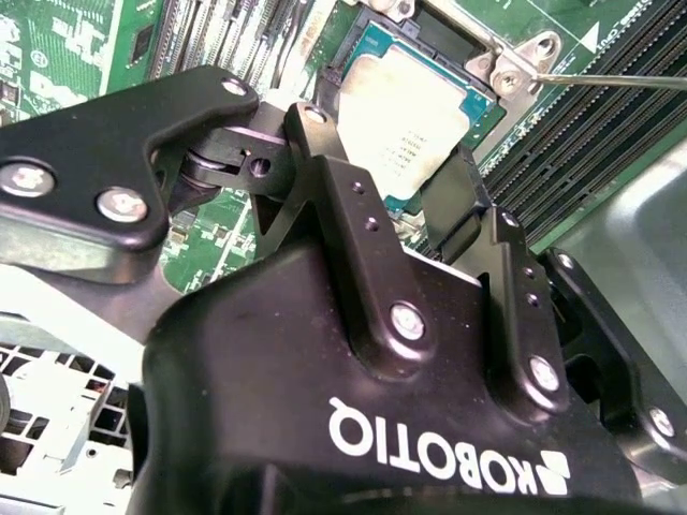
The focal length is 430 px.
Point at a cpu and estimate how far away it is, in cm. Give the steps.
Location: (413, 107)
Opposite edges: (344, 66), (446, 157)
Size in pixels = √((446 - 344)² + (157 - 66)²) = 137 px
Physical size ≈ 4.2 cm
Distance from the camera = focal length × physical size / size in pixels = 430 × 4.2 / 137 = 13.2 cm
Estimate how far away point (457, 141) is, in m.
0.134
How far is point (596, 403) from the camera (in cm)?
8.7
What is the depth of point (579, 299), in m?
0.100
